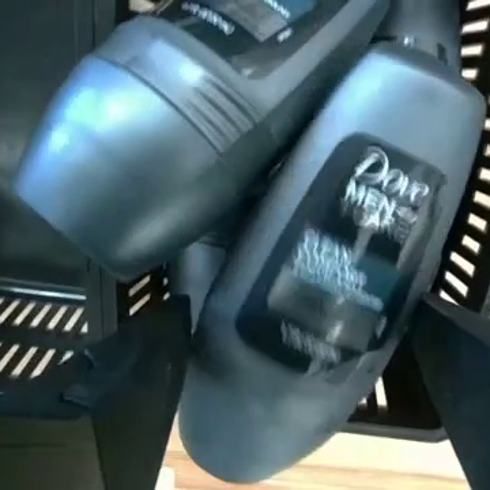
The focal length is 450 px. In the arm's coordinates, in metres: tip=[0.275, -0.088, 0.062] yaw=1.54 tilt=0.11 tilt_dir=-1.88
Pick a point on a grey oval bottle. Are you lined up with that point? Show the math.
Grey oval bottle: at (319, 272)
Where the gripper would land: (310, 319)
Offset right in the picture ≈ 0.001 m
Offset up in the picture ≈ 0.019 m
Picture right, in the arm's axes = (cos(yaw), sin(yaw)) = (cos(1.54), sin(1.54)) = (0.031, 1.000)
Picture up, in the arm's axes = (-sin(yaw), cos(yaw)) = (-1.000, 0.031)
Move = offset right × picture right + offset up × picture up = 0.001 × (0.031, 1.000) + 0.019 × (-1.000, 0.031) = (-0.019, 0.002) m
Target = tip + move = (0.275, -0.088) + (-0.019, 0.002) = (0.256, -0.086) m
Distance to move = √((-0.019)² + 0.002²) = 0.019 m
Lined up (within 0.02 m)? 0.019 < 0.02, so yes
